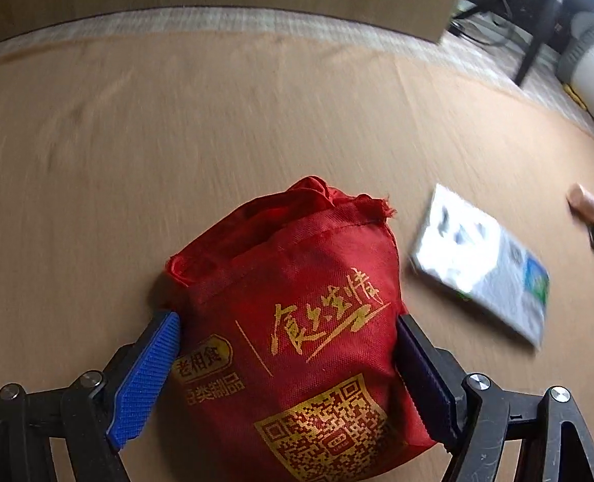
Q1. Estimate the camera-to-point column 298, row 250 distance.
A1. ~0.101 m

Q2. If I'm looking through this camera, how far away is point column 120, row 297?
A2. ~0.118 m

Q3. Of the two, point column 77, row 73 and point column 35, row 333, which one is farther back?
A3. point column 77, row 73

